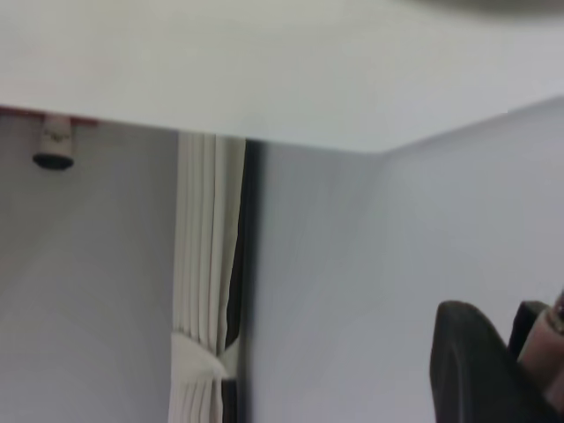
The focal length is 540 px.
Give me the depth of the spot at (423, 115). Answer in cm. ~52.0 centimeters
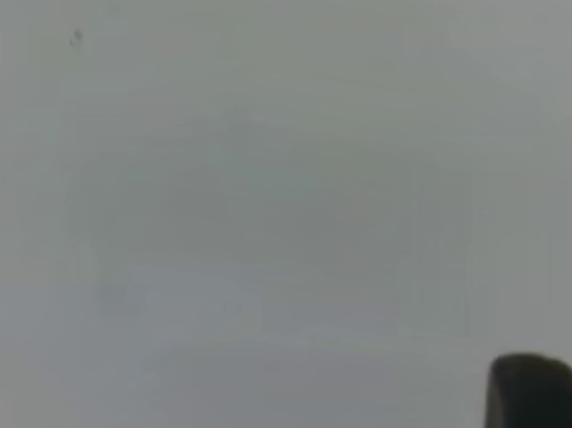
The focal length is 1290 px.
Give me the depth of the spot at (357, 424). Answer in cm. ~48.4 centimeters
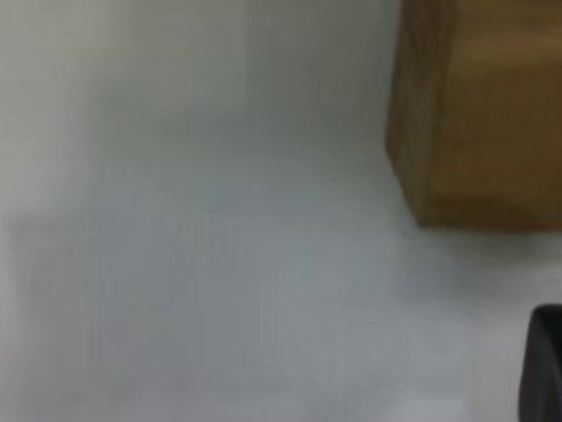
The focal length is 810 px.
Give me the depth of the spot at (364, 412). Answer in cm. ~17.4 centimeters
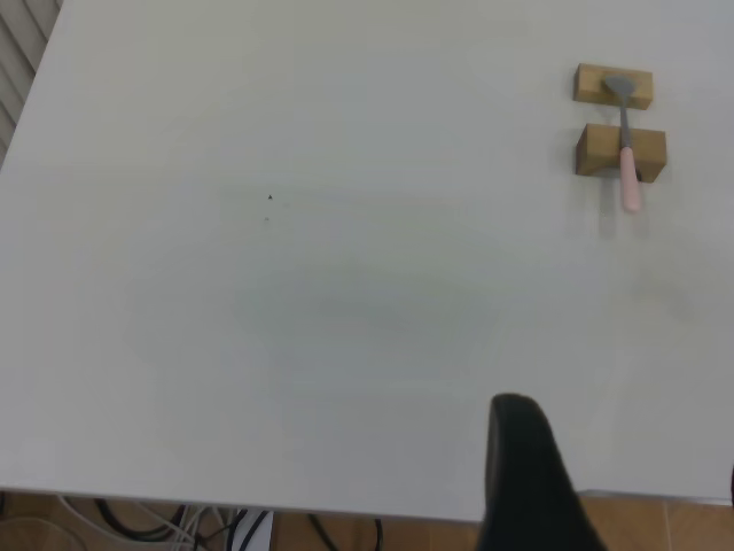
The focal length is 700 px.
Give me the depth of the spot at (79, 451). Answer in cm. ~47.1 centimeters
